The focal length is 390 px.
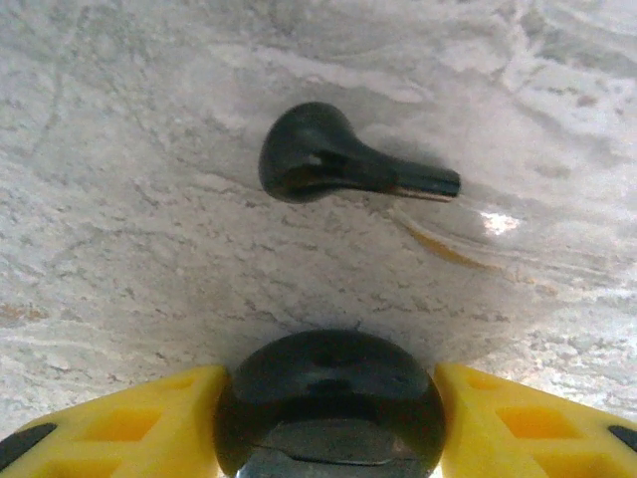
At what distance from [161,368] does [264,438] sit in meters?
0.033

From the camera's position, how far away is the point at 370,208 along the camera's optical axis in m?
0.072

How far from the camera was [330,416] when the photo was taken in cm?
6.9

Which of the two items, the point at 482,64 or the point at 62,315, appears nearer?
the point at 482,64

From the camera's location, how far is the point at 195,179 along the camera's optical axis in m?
0.068

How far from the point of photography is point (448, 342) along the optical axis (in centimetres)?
8.9

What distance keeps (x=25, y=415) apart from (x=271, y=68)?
0.338ft

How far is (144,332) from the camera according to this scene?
0.084 m

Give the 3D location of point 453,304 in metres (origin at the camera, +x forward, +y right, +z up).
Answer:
(0.084, 0.028, -0.014)

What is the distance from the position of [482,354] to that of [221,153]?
0.242ft

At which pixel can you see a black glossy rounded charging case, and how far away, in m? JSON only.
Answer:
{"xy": [328, 403], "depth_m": 0.069}

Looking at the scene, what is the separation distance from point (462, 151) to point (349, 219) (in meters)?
0.023

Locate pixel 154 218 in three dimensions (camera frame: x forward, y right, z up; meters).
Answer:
(0.071, -0.031, 0.004)

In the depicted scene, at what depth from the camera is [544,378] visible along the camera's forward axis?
0.098 meters

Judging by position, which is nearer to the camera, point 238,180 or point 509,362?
point 238,180

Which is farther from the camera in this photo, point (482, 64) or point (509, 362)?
point (509, 362)

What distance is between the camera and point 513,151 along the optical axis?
0.221 feet

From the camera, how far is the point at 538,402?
0.068 meters
